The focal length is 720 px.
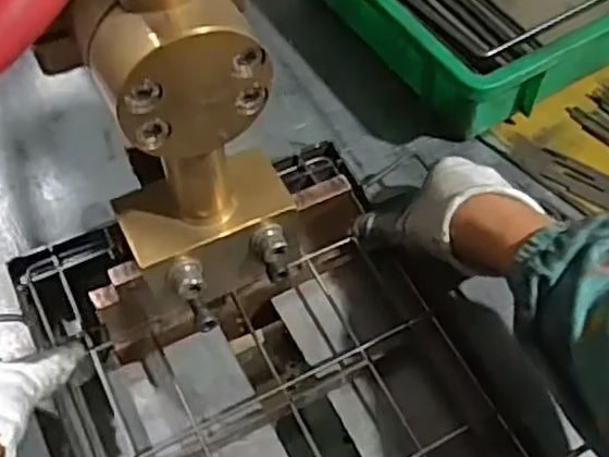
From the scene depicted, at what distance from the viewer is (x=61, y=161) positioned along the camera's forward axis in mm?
582

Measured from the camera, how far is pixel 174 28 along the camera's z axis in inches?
11.46

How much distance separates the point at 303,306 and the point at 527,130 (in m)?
0.24

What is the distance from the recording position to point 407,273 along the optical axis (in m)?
0.49

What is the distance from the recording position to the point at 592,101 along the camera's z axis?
0.59 m

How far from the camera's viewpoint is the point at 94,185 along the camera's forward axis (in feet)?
1.87

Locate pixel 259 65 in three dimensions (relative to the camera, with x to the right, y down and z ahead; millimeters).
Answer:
(-18, -69, 316)

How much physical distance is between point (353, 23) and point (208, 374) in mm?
325

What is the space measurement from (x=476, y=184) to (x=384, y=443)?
6.76 inches

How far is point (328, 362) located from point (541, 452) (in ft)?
0.48

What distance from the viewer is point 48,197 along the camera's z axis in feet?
1.85

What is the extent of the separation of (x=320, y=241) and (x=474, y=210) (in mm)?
155

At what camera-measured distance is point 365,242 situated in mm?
501

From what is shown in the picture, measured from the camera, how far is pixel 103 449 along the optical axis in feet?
1.46

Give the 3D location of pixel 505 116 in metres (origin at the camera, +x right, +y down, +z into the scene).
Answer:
(0.165, -0.091, 0.579)

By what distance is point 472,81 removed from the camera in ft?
1.67

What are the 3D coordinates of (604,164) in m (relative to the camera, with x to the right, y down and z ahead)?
(0.240, -0.051, 0.556)

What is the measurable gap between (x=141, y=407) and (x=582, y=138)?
394mm
